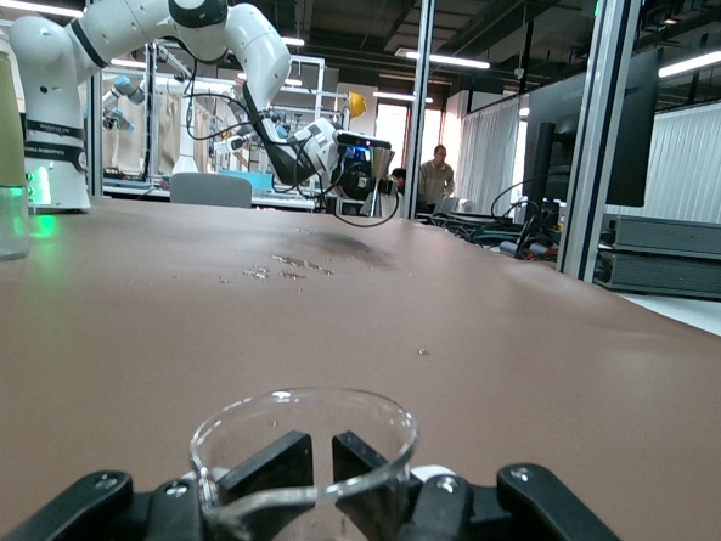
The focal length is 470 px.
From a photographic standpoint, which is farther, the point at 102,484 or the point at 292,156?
the point at 292,156

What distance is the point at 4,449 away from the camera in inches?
7.63

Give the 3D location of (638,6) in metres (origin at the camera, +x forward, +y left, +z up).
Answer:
(0.639, -0.380, 0.360)

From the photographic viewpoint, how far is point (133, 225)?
95.5cm

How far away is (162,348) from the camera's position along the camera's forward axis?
0.32m

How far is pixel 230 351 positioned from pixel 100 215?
93.1 centimetres

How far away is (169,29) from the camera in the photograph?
3.128 feet

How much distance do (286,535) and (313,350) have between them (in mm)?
237

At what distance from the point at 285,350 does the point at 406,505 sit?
0.759 ft

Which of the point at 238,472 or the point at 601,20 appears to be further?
the point at 601,20

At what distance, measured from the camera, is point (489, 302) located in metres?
0.55

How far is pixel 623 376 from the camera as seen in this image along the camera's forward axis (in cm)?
34.4

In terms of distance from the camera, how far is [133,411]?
233 millimetres

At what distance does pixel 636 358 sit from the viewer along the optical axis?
1.274 ft

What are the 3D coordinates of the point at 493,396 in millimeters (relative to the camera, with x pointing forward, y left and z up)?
(289, -81, -78)

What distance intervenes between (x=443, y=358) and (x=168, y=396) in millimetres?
192

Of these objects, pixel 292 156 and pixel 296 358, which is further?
pixel 292 156

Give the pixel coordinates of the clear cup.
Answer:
(304, 444)
